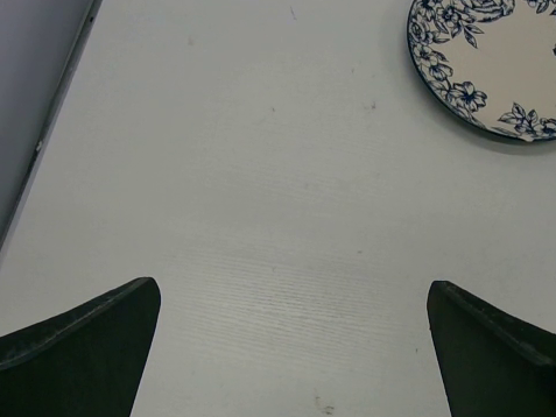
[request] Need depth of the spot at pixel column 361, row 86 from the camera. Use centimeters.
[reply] approximately 43.8 centimeters
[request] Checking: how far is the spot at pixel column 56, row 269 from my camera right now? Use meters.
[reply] approximately 0.381 meters
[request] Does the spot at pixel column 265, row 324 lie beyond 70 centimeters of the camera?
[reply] no
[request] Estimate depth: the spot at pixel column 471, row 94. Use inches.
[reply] approximately 16.7 inches
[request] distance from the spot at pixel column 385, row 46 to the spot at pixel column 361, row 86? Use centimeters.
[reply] approximately 5.4 centimeters
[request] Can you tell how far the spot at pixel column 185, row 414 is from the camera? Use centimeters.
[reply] approximately 33.6 centimeters
